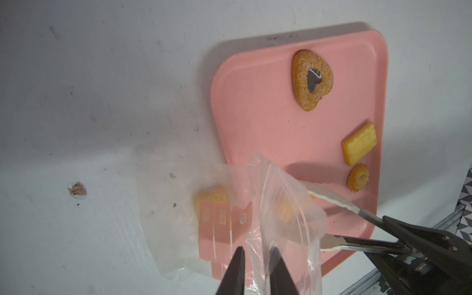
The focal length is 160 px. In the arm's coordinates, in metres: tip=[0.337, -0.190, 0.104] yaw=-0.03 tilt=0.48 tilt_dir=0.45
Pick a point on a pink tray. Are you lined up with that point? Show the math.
Pink tray: pixel (261, 120)
Going straight down, the gripper lands at: (215, 193)
Offset right in the picture ≈ 0.051 m
Offset up in the picture ≈ 0.065 m
Picture right, in the arm's axes = (cos(yaw), sin(yaw)) = (cos(-0.03), sin(-0.03)) = (1.000, -0.030)
Picture up, in the arm's axes = (-sin(yaw), cos(yaw)) = (0.030, 1.000)
Move = offset right × picture right + offset up × picture up = 0.051 × (1.000, -0.030) + 0.065 × (0.030, 1.000) = (0.053, 0.063) m
Target = tip + move = (0.337, -0.190) + (0.053, 0.063) = (0.390, -0.127) m
Distance to move = √(0.053² + 0.063²) = 0.082 m
Lined up (within 0.02 m)? 0.082 ≥ 0.02, so no
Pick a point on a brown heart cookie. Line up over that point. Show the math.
Brown heart cookie: pixel (312, 72)
Going straight down, the gripper lands at: (215, 193)
Offset right in the picture ≈ 0.102 m
Offset up in the picture ≈ 0.108 m
Picture right, in the arm's axes = (cos(yaw), sin(yaw)) = (cos(-0.03), sin(-0.03)) = (1.000, -0.030)
Picture up, in the arm's axes = (-sin(yaw), cos(yaw)) = (0.030, 1.000)
Move = offset right × picture right + offset up × picture up = 0.102 × (1.000, -0.030) + 0.108 × (0.030, 1.000) = (0.105, 0.105) m
Target = tip + move = (0.337, -0.190) + (0.105, 0.105) = (0.442, -0.085) m
Distance to move = √(0.105² + 0.105²) = 0.148 m
Lined up to begin with (within 0.02 m)? 0.148 ≥ 0.02, so no
